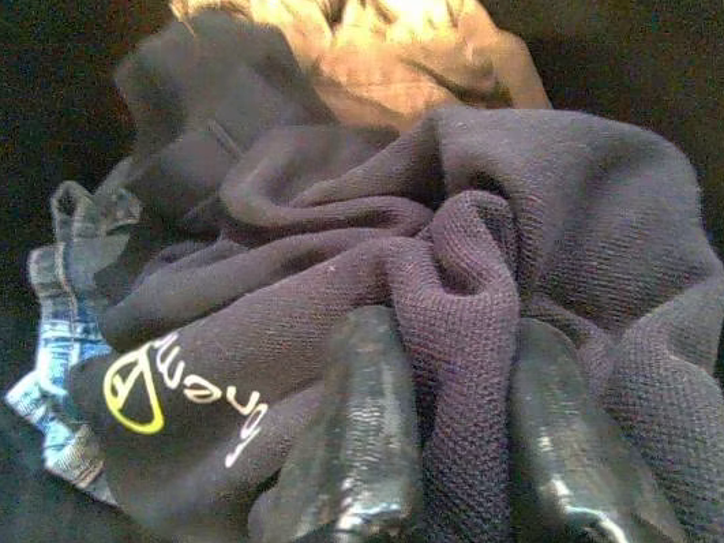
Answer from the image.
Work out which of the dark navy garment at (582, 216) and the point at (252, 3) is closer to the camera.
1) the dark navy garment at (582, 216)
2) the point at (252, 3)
1
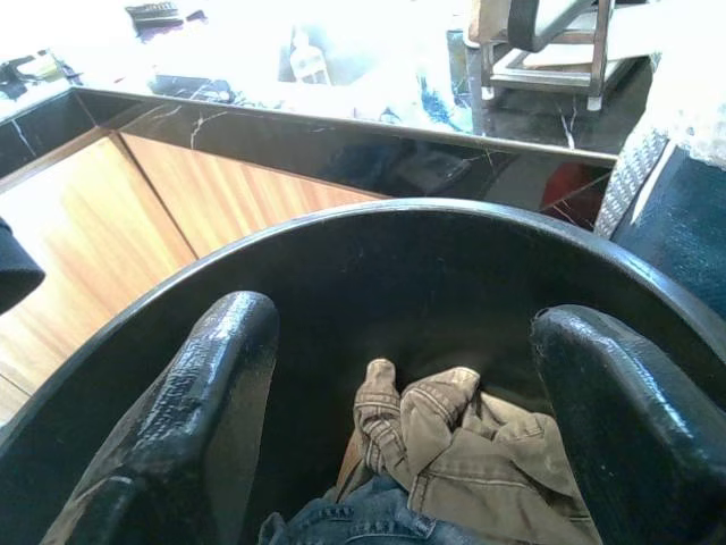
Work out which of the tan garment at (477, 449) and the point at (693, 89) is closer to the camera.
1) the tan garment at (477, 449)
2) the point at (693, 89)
2
